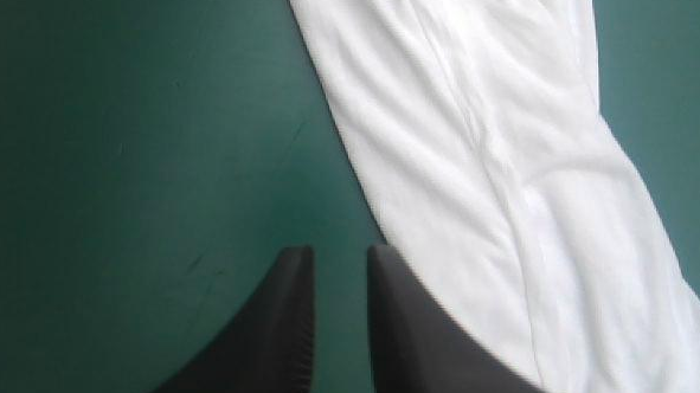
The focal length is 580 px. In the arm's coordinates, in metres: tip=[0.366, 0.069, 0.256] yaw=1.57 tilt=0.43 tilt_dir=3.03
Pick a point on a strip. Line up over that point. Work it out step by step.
Strip: at (471, 114)
Where the gripper would land: (310, 220)
Offset right in the image ≈ 0.083 m
Offset up in the image ≈ 0.057 m
Image right, in the arm's axes = (cos(yaw), sin(yaw)) = (cos(1.57), sin(1.57)) = (0.001, 1.000)
Image up, in the arm's axes = (-sin(yaw), cos(yaw)) = (-1.000, 0.001)
Move = offset right × image right + offset up × image up = 0.083 × (0.001, 1.000) + 0.057 × (-1.000, 0.001) = (-0.057, 0.083) m
Goal = tip + move = (0.366, 0.069) + (-0.057, 0.083) = (0.309, 0.152) m
Distance to move = √((-0.057)² + 0.083²) = 0.101 m
Lined up before moving (within 0.02 m)? 0.101 ≥ 0.02, so no
